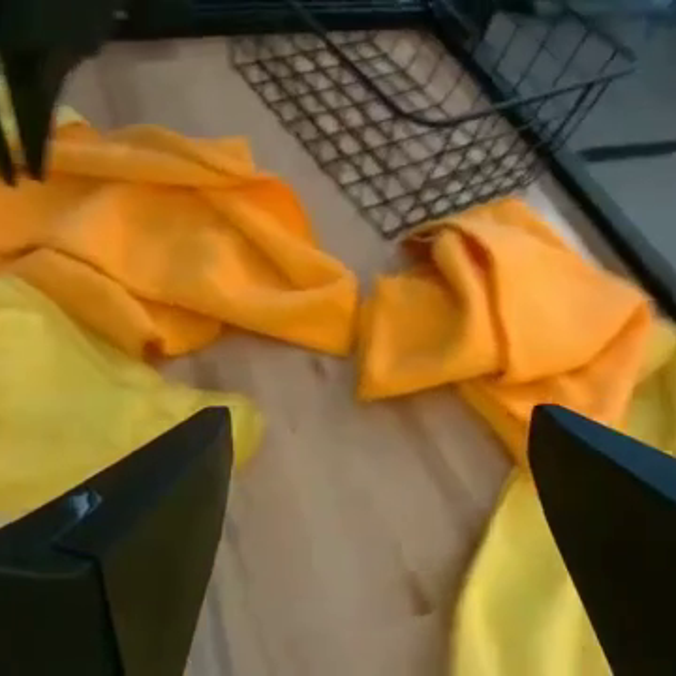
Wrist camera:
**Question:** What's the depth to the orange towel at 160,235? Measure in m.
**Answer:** 0.403 meters

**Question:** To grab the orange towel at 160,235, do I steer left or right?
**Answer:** left

